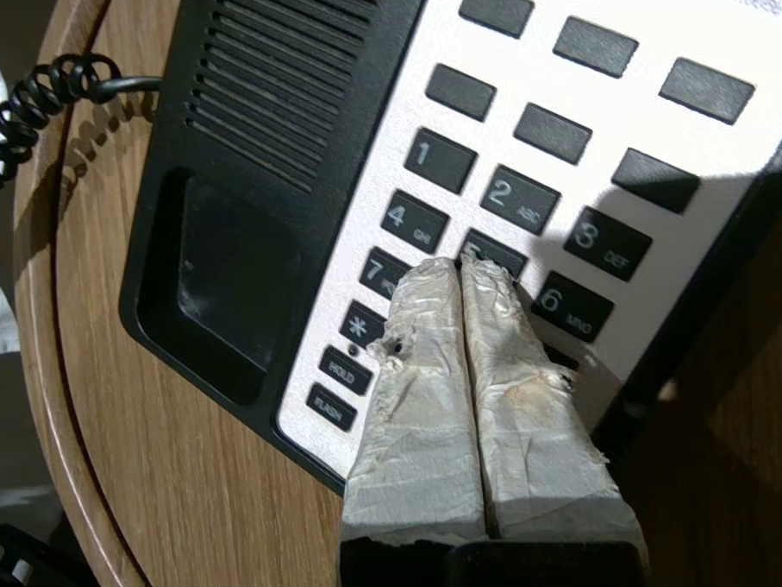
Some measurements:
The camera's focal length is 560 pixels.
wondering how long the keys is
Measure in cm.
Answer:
Around 1.4 centimetres.
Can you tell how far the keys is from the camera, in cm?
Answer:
Around 11.1 centimetres.
